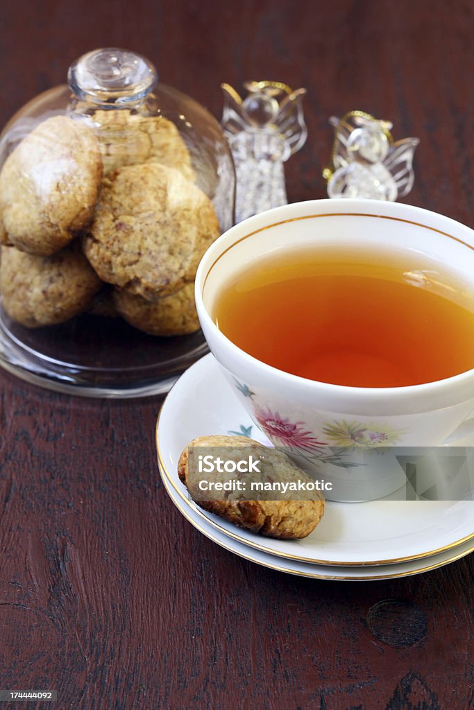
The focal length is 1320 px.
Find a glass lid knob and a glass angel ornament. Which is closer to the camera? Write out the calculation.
Glass lid knob: pixel (112, 77), depth ≈ 52.4 cm
Glass angel ornament: pixel (261, 142), depth ≈ 65.0 cm
Depths: 52.4 < 65.0
Closer: glass lid knob
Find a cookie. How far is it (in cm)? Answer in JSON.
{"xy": [259, 509], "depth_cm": 42.0}
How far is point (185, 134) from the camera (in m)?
0.559
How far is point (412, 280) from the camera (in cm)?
49.3
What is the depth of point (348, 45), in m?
0.787
